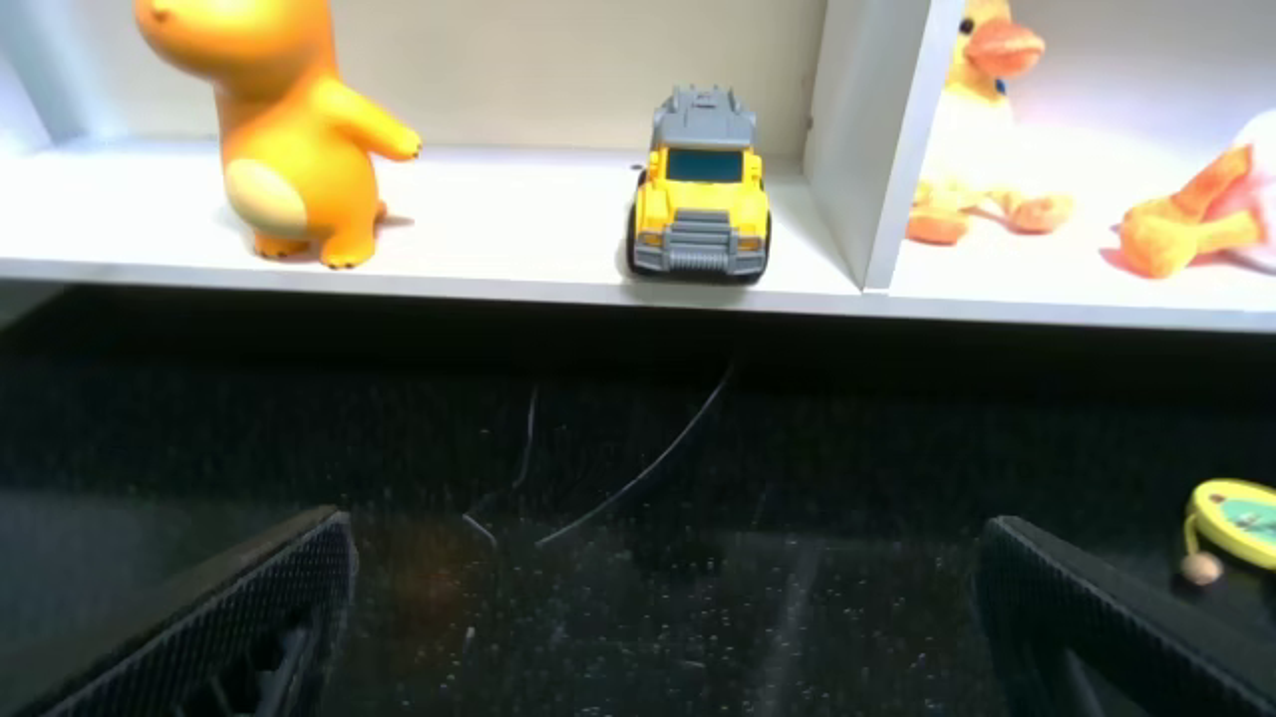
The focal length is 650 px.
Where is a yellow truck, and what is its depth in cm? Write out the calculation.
Location: (696, 184)
Opposite edges: (639, 178), (764, 188)
Span in pixels = sqrt((764 - 639)^2 + (188 - 178)^2) = 125 px
True span ≈ 5.5 cm
Depth = focal length * true span / span in pixels = 650 * 5.5 / 125 = 28.6 cm
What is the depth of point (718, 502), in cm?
31.4
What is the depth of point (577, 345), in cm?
42.3
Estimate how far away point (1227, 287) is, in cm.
29.4
